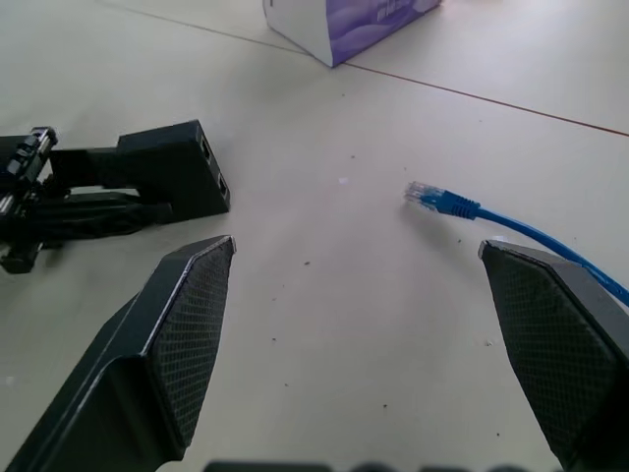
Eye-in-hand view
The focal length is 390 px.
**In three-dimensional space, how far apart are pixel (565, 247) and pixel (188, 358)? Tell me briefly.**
Roughly 14.5 centimetres in a straight line.

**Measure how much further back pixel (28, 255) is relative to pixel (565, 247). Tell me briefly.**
My estimate is 4.3 centimetres.

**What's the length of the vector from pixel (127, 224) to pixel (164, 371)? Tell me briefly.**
Just about 15.6 centimetres.

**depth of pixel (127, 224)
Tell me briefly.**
Approximately 19.8 centimetres.

